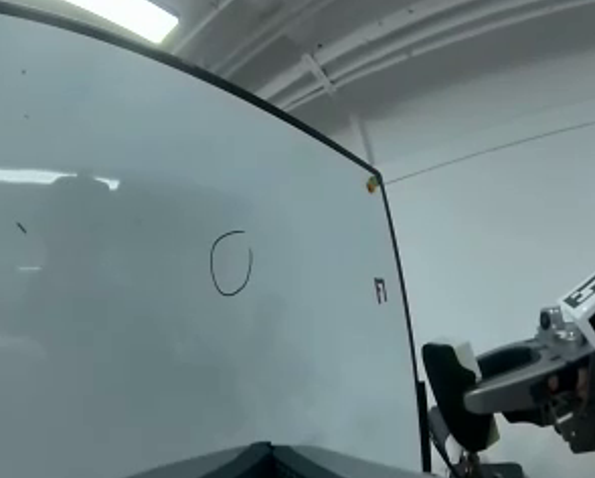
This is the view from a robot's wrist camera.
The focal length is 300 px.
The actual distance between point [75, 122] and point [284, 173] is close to 31.8 cm.
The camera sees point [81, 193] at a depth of 24.7 cm.
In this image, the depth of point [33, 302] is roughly 18.7 cm.
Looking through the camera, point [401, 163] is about 201.8 cm away.
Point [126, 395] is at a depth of 21.8 cm.
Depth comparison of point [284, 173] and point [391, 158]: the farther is point [391, 158].
